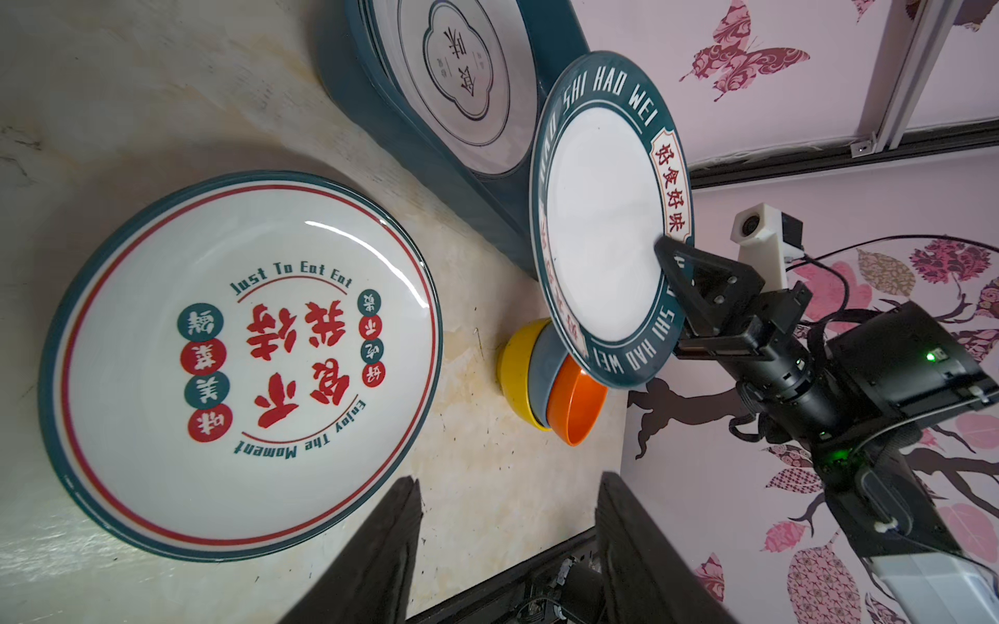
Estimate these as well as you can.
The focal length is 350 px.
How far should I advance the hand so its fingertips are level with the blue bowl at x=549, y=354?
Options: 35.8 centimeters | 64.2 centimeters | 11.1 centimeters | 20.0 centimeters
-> 20.0 centimeters
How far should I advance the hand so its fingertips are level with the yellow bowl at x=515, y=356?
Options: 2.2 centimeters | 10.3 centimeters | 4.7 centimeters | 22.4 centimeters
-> 22.4 centimeters
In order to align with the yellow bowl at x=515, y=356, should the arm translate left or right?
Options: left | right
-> right
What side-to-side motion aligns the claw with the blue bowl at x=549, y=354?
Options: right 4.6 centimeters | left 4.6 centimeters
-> right 4.6 centimeters
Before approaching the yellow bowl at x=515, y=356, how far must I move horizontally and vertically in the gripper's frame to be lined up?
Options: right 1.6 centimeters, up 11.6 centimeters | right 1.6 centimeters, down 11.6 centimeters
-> right 1.6 centimeters, down 11.6 centimeters
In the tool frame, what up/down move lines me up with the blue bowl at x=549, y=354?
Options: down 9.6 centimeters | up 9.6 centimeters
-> down 9.6 centimeters
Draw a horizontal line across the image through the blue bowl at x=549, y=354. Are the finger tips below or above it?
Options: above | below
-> below
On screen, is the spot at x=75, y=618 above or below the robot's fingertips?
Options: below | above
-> below
